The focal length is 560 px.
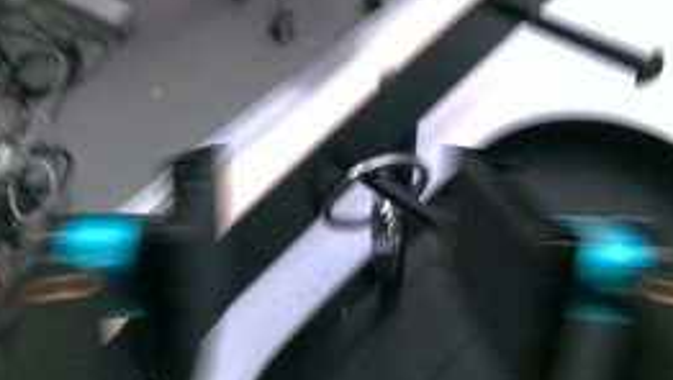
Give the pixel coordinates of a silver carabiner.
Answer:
[386, 222]

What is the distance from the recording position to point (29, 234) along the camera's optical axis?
3.652 ft

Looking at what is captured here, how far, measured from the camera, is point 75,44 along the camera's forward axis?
4.533 feet

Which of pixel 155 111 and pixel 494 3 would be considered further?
pixel 155 111

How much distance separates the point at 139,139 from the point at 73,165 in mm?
162

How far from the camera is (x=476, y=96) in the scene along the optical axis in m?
0.37

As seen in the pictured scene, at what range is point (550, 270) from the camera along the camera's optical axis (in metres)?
0.08

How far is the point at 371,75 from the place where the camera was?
0.454ft

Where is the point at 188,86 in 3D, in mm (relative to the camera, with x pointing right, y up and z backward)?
(-353, 249, -1291)

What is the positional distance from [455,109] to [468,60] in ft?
0.70

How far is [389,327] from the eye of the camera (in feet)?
0.99

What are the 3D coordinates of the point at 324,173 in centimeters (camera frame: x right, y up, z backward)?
(-0.3, 0.4, -13.7)

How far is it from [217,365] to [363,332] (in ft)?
0.27

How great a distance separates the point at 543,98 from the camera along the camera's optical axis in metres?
0.37

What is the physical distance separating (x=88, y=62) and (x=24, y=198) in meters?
0.41

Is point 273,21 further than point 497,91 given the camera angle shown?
Yes

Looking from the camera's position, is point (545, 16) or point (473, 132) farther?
point (473, 132)

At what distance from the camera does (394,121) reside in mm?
148
